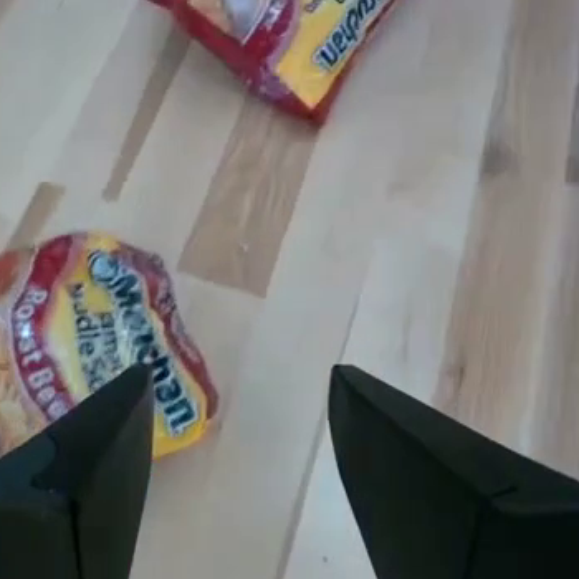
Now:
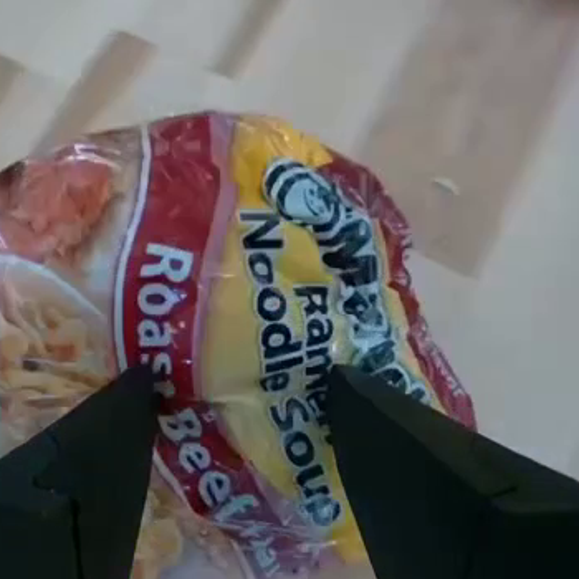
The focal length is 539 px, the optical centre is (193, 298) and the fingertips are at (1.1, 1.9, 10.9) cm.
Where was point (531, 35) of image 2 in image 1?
[284, 154]
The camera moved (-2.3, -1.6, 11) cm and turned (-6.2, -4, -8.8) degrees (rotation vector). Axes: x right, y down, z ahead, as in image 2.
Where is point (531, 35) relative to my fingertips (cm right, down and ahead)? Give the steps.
Match in image 1: (284, 154)
Lens distortion: small
Corrected for the turn = (284, 154) rotated by (6.2, 4, 8.8) degrees = (354, 106)
Disparity in x = 354 - 531 = -177 px
Pixels from centre = 354 - 193 = 161 px
Depth = (focal length * move right - pixels from centre * move ahead) / disparity = (539 * (-2.3) - 161 * 11) / (-177) = (-1239.7 - 1771) / (-177) = -3010.7 / (-177) = 17.0 cm
Right of the camera ≈ 10.8 cm
Down from the camera ≈ -8.4 cm
Offset = (right, down, depth) - fingertips = (10.8, -8.4, 17.0) - (1.1, 1.9, 10.9) = (9.7, -10.3, 6.1) cm
Would closing now pinch that exact spot? no
